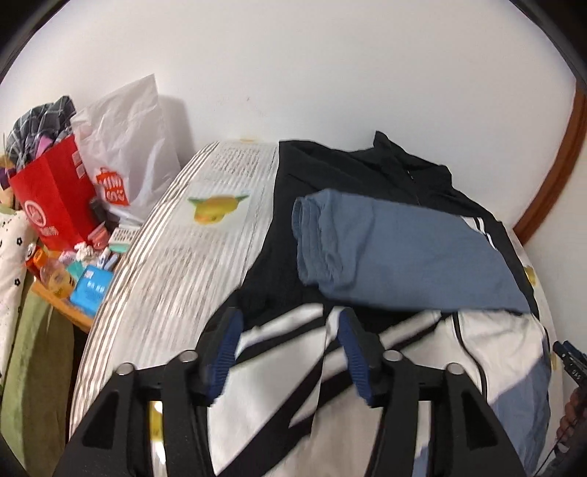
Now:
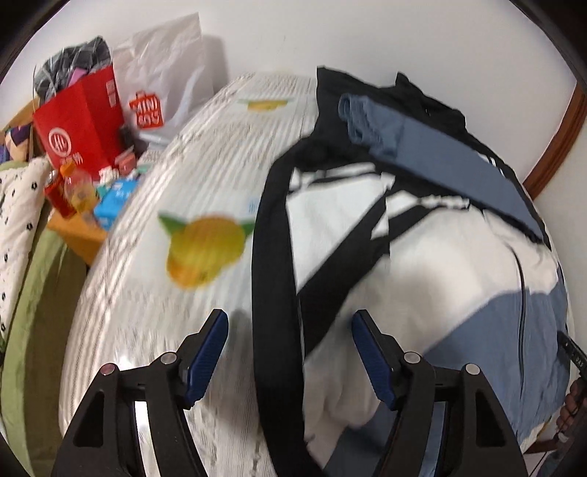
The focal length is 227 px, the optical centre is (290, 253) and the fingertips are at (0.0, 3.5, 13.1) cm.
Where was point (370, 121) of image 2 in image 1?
[324, 240]
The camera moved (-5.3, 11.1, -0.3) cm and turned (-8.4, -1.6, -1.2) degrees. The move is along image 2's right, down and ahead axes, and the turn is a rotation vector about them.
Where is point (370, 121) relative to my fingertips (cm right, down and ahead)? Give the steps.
Same point in image 1: (324, 240)
Lens distortion: too large to triangulate
Depth by eye ~ 22.1 cm
Right of the camera ~ 9.4 cm
Down from the camera ~ -15.5 cm
Offset = (right, down, depth) - fingertips = (9.4, -15.5, 22.1) - (0.0, 3.5, 13.1) = (9.4, -19.0, 9.0) cm
Between the fingers? no
